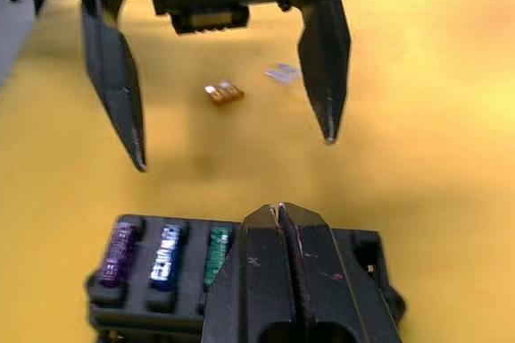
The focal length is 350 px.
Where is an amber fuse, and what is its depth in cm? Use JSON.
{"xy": [225, 91], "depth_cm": 19.7}
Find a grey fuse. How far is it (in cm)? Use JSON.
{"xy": [282, 72], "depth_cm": 20.8}
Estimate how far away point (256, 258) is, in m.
0.067
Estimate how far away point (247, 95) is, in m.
0.199
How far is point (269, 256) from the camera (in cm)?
6.8
